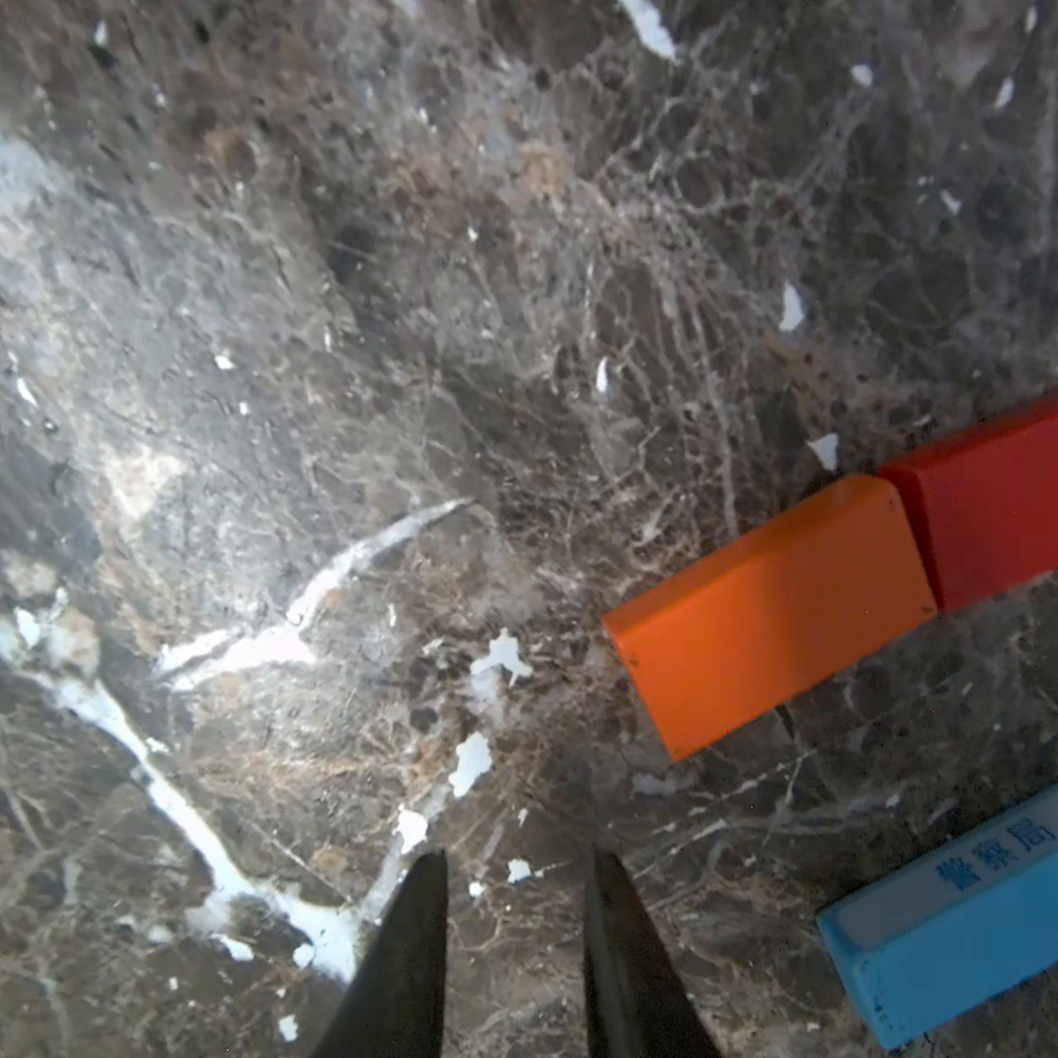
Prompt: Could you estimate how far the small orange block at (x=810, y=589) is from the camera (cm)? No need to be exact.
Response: 12

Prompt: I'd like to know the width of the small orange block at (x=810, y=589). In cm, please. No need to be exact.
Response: 3

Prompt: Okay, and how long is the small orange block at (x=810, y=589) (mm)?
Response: 61

